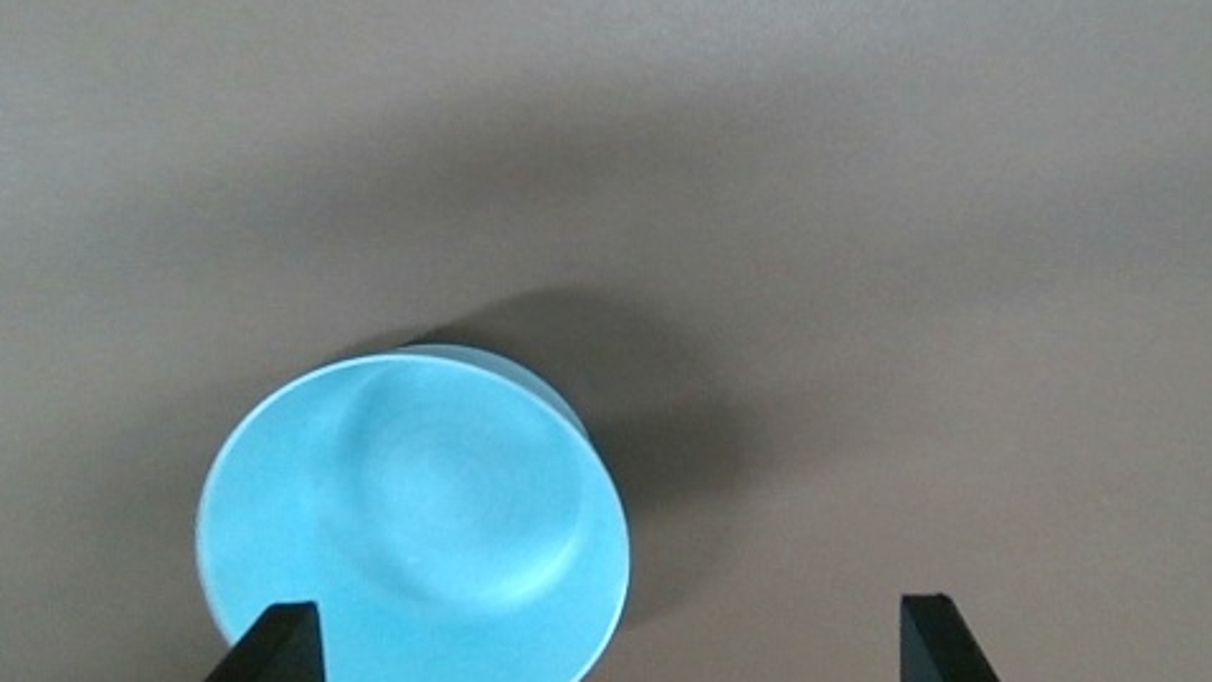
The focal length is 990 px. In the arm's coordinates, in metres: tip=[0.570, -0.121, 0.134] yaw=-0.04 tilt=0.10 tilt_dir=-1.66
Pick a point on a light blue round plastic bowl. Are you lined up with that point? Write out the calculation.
Light blue round plastic bowl: pixel (422, 493)
Where the gripper would land: (641, 350)
Gap right in the image ≈ -0.073 m
Gap up in the image ≈ -0.048 m
Image right, in the arm's axes = (cos(yaw), sin(yaw)) = (cos(-0.04), sin(-0.04)) = (0.999, -0.040)
Image up, in the arm's axes = (-sin(yaw), cos(yaw)) = (0.040, 0.999)
Move = gap right × image right + gap up × image up = -0.073 × (0.999, -0.040) + (-0.048) × (0.040, 0.999) = (-0.075, -0.045) m
New position = tip + move = (0.570, -0.121) + (-0.075, -0.045) = (0.495, -0.166) m
Length of the move = √((-0.075)² + (-0.045)²) = 0.087 m
Lined up (within 0.02 m)? 0.087 ≥ 0.02, so no
